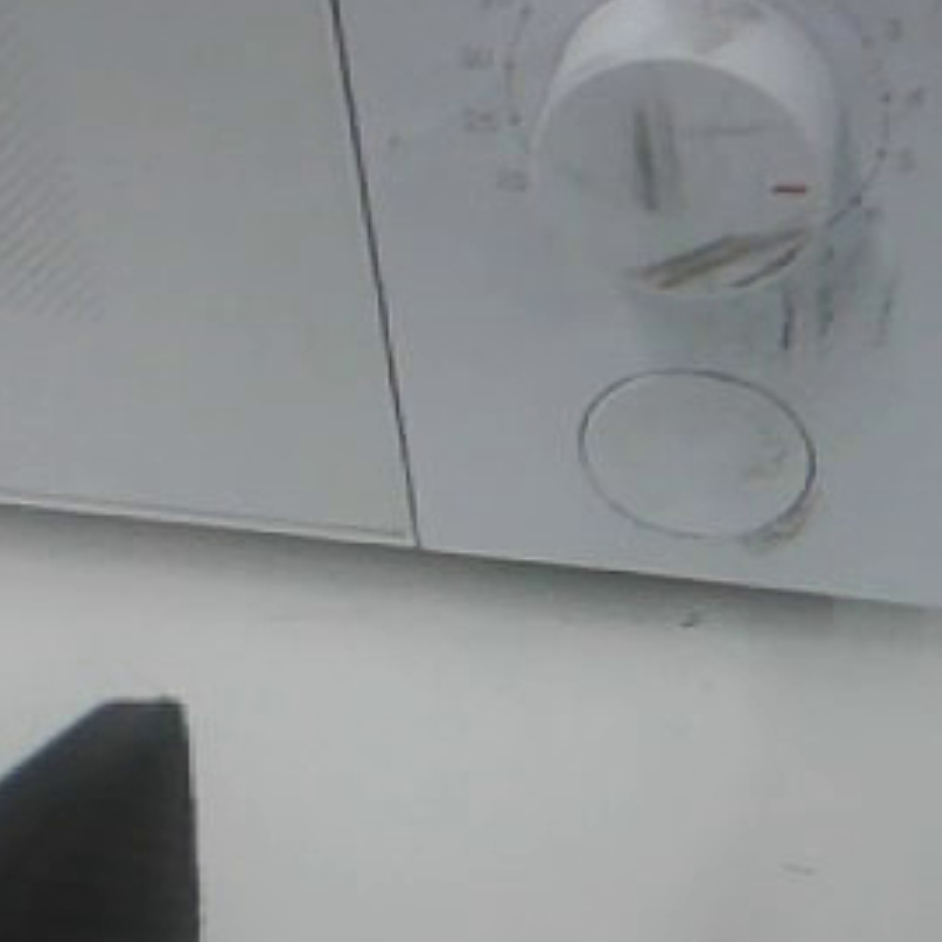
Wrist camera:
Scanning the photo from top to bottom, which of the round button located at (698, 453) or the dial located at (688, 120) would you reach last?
the round button
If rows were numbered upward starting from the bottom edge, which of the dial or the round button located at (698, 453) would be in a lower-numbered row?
the round button
